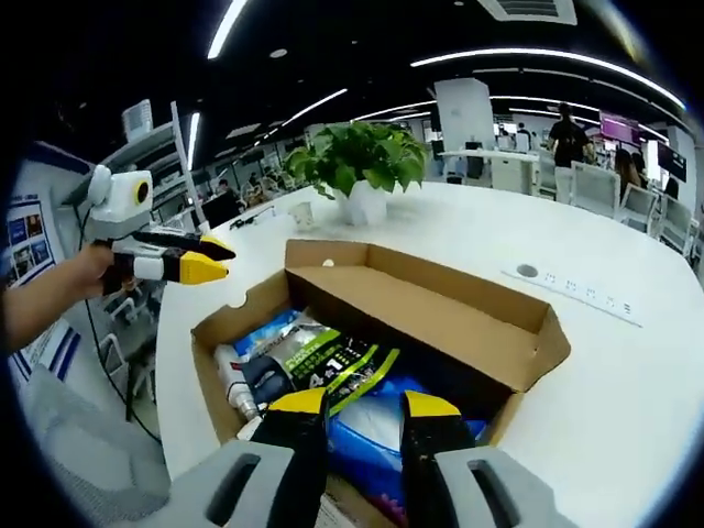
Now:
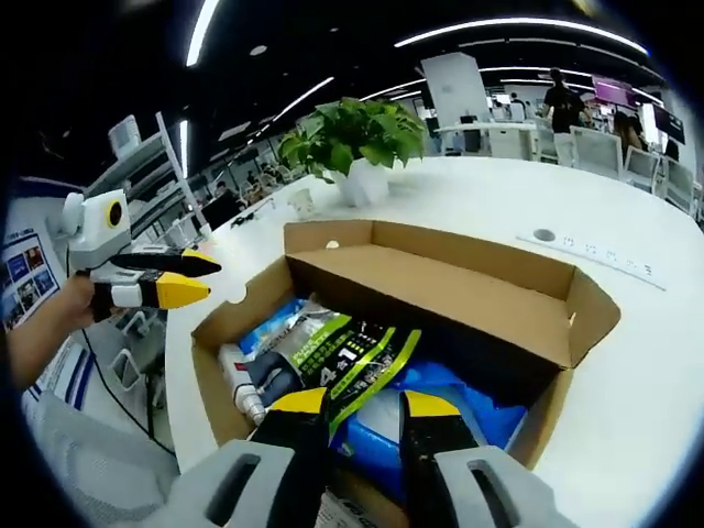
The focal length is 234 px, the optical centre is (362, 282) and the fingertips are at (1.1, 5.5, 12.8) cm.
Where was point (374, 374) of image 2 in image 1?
[356, 383]
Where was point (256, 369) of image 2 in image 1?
[250, 369]
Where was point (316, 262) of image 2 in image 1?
[312, 279]
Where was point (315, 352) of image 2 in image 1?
[306, 360]
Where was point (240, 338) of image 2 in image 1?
[236, 340]
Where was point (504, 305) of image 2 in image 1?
[475, 334]
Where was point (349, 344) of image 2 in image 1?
[336, 356]
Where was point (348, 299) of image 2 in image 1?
[338, 316]
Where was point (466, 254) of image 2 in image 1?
[451, 285]
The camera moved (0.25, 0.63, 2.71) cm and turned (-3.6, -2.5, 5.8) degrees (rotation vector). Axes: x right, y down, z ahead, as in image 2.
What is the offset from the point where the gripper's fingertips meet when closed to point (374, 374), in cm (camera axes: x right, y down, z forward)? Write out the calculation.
In image 1: (356, 383)
Lens distortion: small
With the camera's turn undone = (356, 383) rotated by (3.6, 2.5, -5.8) degrees = (375, 366)
Parallax in y = 366 - 374 = -8 px, too small to triangulate
Depth ≈ 14.1 cm
Right of the camera ≈ 0.8 cm
Down from the camera ≈ 5.9 cm
From the fingertips = (right, down, depth) - fingertips = (0.8, 5.9, 14.1) - (1.1, 5.5, 12.8) = (-0.3, 0.4, 1.3) cm
Is that point where the fingertips would close? maybe
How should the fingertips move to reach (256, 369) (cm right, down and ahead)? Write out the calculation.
In image 1: (250, 369)
Lens distortion: too large to triangulate
Depth ≈ 19.3 cm
Right of the camera ≈ -9.9 cm
Down from the camera ≈ 8.1 cm
From the fingertips = (right, down, depth) - fingertips = (-9.9, 8.1, 19.3) - (1.1, 5.5, 12.8) = (-11.0, 2.6, 6.5) cm
Is that point where the fingertips would close? no
